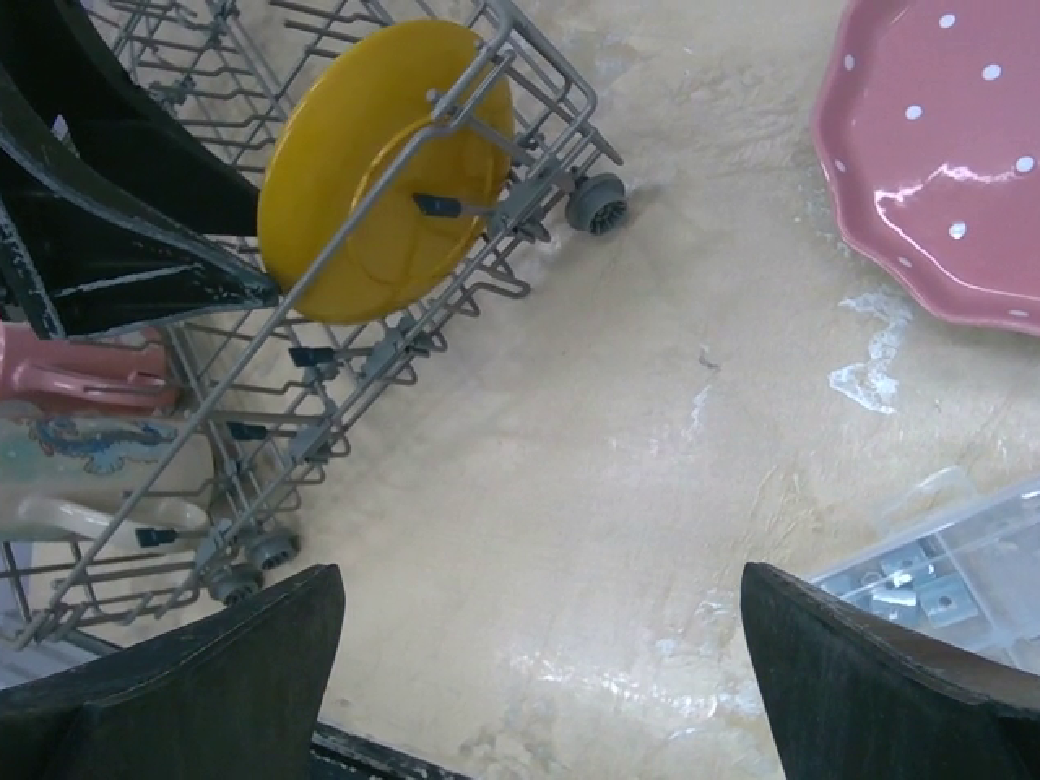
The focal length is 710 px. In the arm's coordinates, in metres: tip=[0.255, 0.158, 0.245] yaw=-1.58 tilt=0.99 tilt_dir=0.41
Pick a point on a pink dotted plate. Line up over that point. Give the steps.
Pink dotted plate: at (1019, 114)
Where the gripper would land: (784, 526)
Error right in the image ≈ 0.108 m
Error up in the image ≈ 0.165 m
Image right, in the arm's axes = (cos(yaw), sin(yaw)) = (cos(-1.58), sin(-1.58)) = (-0.009, -1.000)
Image up, in the arm's axes = (-sin(yaw), cos(yaw)) = (1.000, -0.009)
Move = error right × image right + error up × image up = 0.108 × (-0.009, -1.000) + 0.165 × (1.000, -0.009) = (0.164, -0.109) m
Target = tip + move = (0.255, 0.158) + (0.164, -0.109) = (0.419, 0.049) m
Length of the move = √(0.164² + (-0.109)²) = 0.197 m
Lined up before the move (within 0.02 m)? 0.197 ≥ 0.02, so no
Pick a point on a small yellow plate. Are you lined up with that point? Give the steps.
Small yellow plate: at (359, 114)
Where the gripper would land: (784, 526)
Error right in the image ≈ -0.117 m
Error up in the image ≈ 0.164 m
Image right, in the arm's axes = (cos(yaw), sin(yaw)) = (cos(-1.58), sin(-1.58)) = (-0.009, -1.000)
Image up, in the arm's axes = (-sin(yaw), cos(yaw)) = (1.000, -0.009)
Move = error right × image right + error up × image up = -0.117 × (-0.009, -1.000) + 0.164 × (1.000, -0.009) = (0.165, 0.116) m
Target = tip + move = (0.255, 0.158) + (0.165, 0.116) = (0.420, 0.274) m
Length of the move = √(0.165² + 0.116²) = 0.202 m
Lined up (within 0.02 m)? 0.202 ≥ 0.02, so no
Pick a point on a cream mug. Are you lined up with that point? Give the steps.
Cream mug: at (34, 478)
Where the gripper would land: (784, 526)
Error right in the image ≈ -0.397 m
Error up in the image ≈ 0.025 m
Image right, in the arm's axes = (cos(yaw), sin(yaw)) = (cos(-1.58), sin(-1.58)) = (-0.009, -1.000)
Image up, in the arm's axes = (-sin(yaw), cos(yaw)) = (1.000, -0.009)
Move = error right × image right + error up × image up = -0.397 × (-0.009, -1.000) + 0.025 × (1.000, -0.009) = (0.029, 0.397) m
Target = tip + move = (0.255, 0.158) + (0.029, 0.397) = (0.284, 0.555) m
Length of the move = √(0.029² + 0.397²) = 0.398 m
Lined up (within 0.02 m)? 0.398 ≥ 0.02, so no
